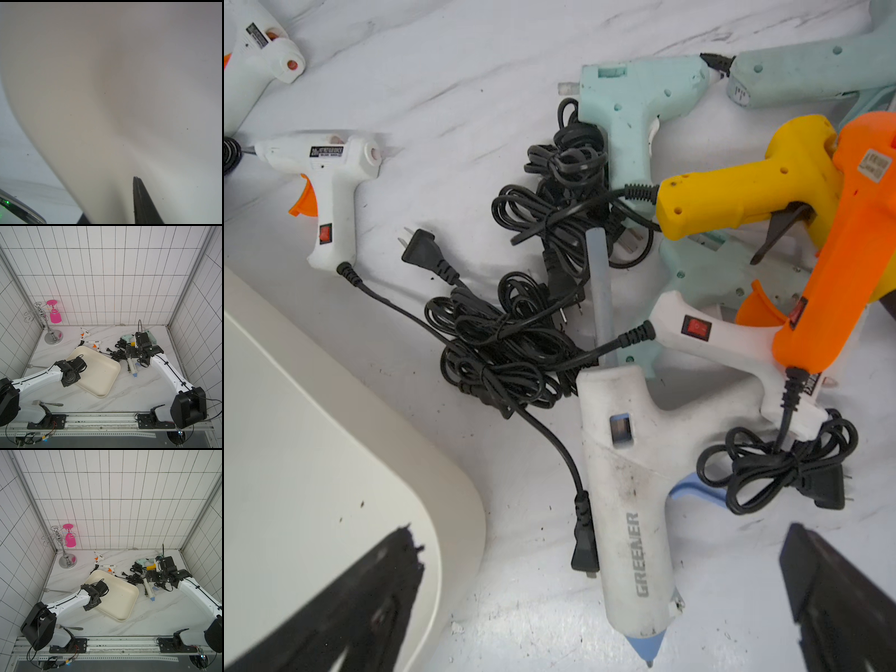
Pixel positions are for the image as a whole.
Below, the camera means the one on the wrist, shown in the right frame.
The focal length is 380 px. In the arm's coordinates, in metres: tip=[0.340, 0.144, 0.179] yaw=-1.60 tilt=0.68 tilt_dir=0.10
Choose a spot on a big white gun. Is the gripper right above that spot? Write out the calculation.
Big white gun: pixel (627, 506)
Going straight down, the gripper lands at: (629, 482)
Offset right in the image ≈ -0.002 m
Offset up in the image ≈ -0.012 m
Image right, in the arm's axes = (cos(yaw), sin(yaw)) = (cos(-1.60), sin(-1.60)) = (-0.029, -1.000)
Image up, in the arm's axes = (-sin(yaw), cos(yaw)) = (1.000, -0.029)
Move = offset right × image right + offset up × image up = -0.002 × (-0.029, -1.000) + (-0.012) × (1.000, -0.029) = (-0.012, 0.002) m
Target = tip + move = (0.340, 0.144) + (-0.012, 0.002) = (0.328, 0.146) m
Length of the move = √((-0.012)² + 0.002²) = 0.012 m
Lined up (within 0.02 m)? 0.012 < 0.02, so yes
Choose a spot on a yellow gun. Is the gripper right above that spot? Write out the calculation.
Yellow gun: pixel (737, 198)
Going straight down, the gripper lands at: (629, 482)
Offset right in the image ≈ 0.064 m
Offset up in the image ≈ 0.146 m
Image right, in the arm's axes = (cos(yaw), sin(yaw)) = (cos(-1.60), sin(-1.60)) = (-0.029, -1.000)
Image up, in the arm's axes = (-sin(yaw), cos(yaw)) = (1.000, -0.029)
Move = offset right × image right + offset up × image up = 0.064 × (-0.029, -1.000) + 0.146 × (1.000, -0.029) = (0.144, -0.068) m
Target = tip + move = (0.340, 0.144) + (0.144, -0.068) = (0.484, 0.076) m
Length of the move = √(0.144² + (-0.068)²) = 0.159 m
Lined up (within 0.02 m)? 0.159 ≥ 0.02, so no
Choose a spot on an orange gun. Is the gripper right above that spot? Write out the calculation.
Orange gun: pixel (854, 233)
Going straight down, the gripper lands at: (629, 482)
Offset right in the image ≈ 0.102 m
Offset up in the image ≈ 0.105 m
Image right, in the arm's axes = (cos(yaw), sin(yaw)) = (cos(-1.60), sin(-1.60)) = (-0.029, -1.000)
Image up, in the arm's axes = (-sin(yaw), cos(yaw)) = (1.000, -0.029)
Move = offset right × image right + offset up × image up = 0.102 × (-0.029, -1.000) + 0.105 × (1.000, -0.029) = (0.102, -0.105) m
Target = tip + move = (0.340, 0.144) + (0.102, -0.105) = (0.442, 0.039) m
Length of the move = √(0.102² + (-0.105)²) = 0.146 m
Lined up (within 0.02 m)? 0.146 ≥ 0.02, so no
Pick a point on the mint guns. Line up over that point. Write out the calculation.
Mint guns: pixel (634, 110)
Going straight down, the gripper lands at: (629, 482)
Offset right in the image ≈ 0.006 m
Offset up in the image ≈ 0.220 m
Image right, in the arm's axes = (cos(yaw), sin(yaw)) = (cos(-1.60), sin(-1.60)) = (-0.029, -1.000)
Image up, in the arm's axes = (-sin(yaw), cos(yaw)) = (1.000, -0.029)
Move = offset right × image right + offset up × image up = 0.006 × (-0.029, -1.000) + 0.220 × (1.000, -0.029) = (0.220, -0.012) m
Target = tip + move = (0.340, 0.144) + (0.220, -0.012) = (0.560, 0.132) m
Length of the move = √(0.220² + (-0.012)²) = 0.220 m
Lined up before the move (within 0.02 m)? 0.220 ≥ 0.02, so no
